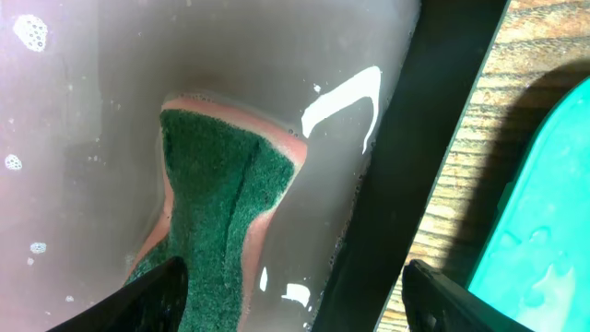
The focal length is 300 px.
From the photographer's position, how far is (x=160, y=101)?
11.6cm

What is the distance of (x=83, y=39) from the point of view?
0.354 feet

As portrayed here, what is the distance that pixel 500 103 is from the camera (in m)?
0.130

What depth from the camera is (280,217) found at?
0.433ft

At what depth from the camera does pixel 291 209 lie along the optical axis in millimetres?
132

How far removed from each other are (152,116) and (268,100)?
0.046 meters

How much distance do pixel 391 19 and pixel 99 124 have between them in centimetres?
12.1

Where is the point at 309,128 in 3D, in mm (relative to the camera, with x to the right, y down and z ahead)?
(6, -16, 123)

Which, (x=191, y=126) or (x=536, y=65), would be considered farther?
(x=536, y=65)

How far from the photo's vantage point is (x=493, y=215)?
143 mm

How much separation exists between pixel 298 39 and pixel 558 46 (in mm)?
111

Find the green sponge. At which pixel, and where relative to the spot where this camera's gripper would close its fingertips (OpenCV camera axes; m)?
[221,193], offset (-0.024, -0.025, 0.005)

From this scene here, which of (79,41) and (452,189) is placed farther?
(452,189)

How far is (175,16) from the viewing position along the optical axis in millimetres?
109

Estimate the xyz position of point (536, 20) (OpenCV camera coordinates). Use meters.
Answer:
(0.099, -0.060, 0.123)

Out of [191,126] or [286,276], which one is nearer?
[191,126]

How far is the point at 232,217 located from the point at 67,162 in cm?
7.4

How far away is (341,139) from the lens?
0.126 meters
